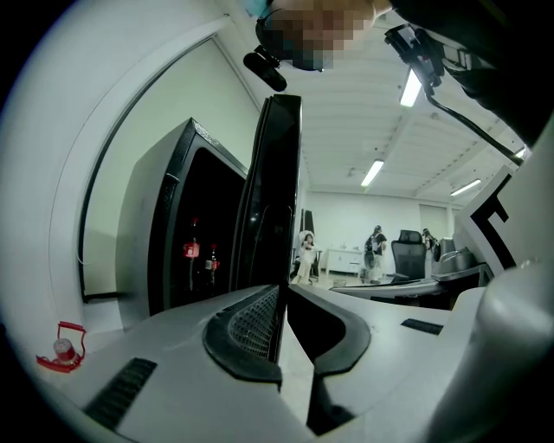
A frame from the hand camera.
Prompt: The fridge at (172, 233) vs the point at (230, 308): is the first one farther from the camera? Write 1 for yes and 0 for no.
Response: 1

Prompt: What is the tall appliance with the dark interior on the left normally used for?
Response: keeping food and drinks cold

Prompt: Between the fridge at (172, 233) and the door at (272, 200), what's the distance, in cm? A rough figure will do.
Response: It's about 17 centimeters.

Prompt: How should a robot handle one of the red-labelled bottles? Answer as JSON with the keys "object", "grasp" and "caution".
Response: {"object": "red-labelled bottle", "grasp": "close the fingers around the body and keep it upright", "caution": "do not squeeze hard or shake it"}

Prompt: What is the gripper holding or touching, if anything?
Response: the edge of the black door

